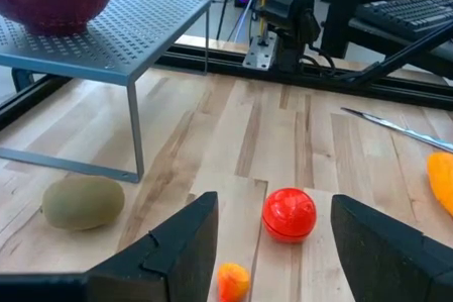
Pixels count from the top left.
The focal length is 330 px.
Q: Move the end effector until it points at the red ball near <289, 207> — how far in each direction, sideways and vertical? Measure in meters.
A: 0.031 metres right and 0.106 metres down
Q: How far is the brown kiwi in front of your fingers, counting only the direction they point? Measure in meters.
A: 0.164 metres
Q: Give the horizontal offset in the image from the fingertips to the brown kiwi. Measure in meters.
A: 0.158 metres left
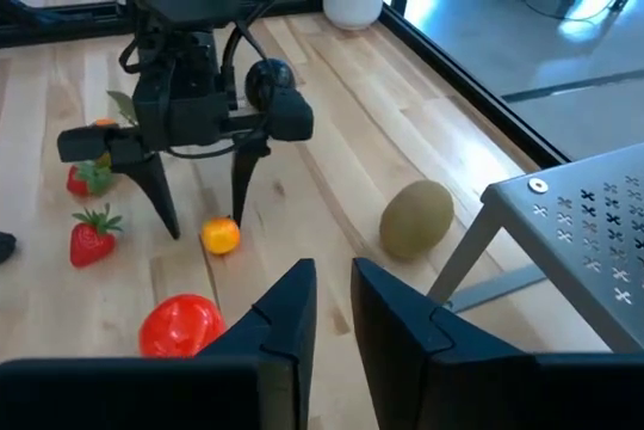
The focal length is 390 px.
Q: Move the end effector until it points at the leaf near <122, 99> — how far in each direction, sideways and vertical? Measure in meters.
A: 0.188 metres left and 0.025 metres up
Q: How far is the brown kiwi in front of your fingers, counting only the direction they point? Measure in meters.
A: 0.190 metres
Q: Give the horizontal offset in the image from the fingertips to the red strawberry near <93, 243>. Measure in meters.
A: 0.173 metres left
